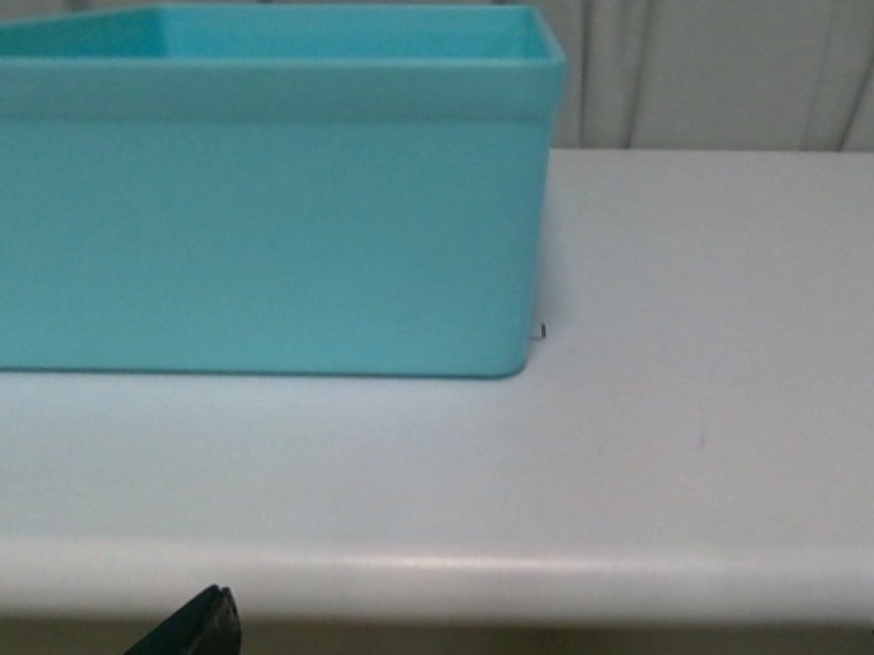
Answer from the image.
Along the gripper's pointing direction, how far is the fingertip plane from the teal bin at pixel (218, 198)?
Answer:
19.7 centimetres
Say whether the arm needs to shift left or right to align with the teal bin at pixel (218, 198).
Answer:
Left
